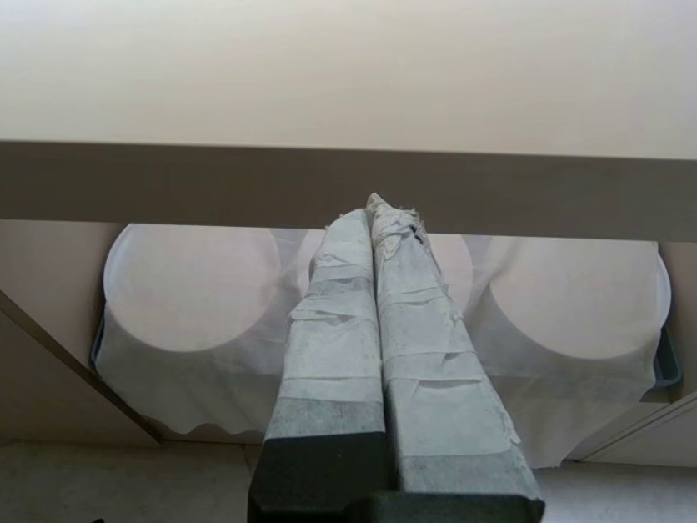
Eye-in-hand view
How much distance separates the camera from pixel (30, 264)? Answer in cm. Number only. 56.3
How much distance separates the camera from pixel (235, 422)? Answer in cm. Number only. 83.6
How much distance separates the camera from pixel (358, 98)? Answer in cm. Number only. 32.6
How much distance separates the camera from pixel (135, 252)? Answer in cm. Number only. 74.1
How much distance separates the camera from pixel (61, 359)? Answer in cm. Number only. 63.7
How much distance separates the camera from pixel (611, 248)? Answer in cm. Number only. 74.7
